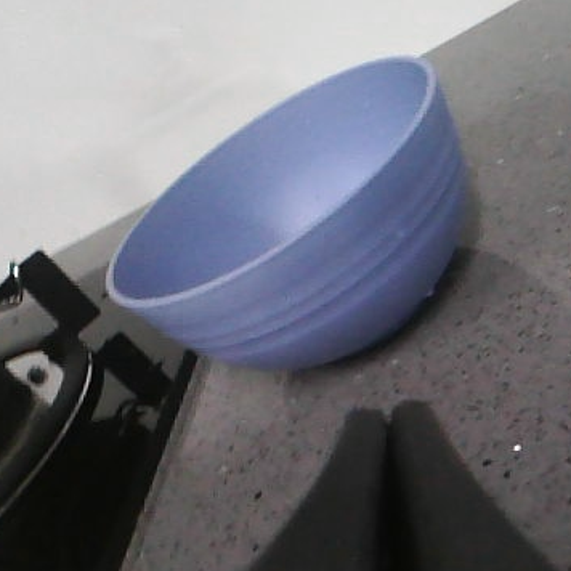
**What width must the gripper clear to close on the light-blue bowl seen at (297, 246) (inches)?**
4.7 in

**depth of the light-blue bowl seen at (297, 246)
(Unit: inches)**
9.1 in

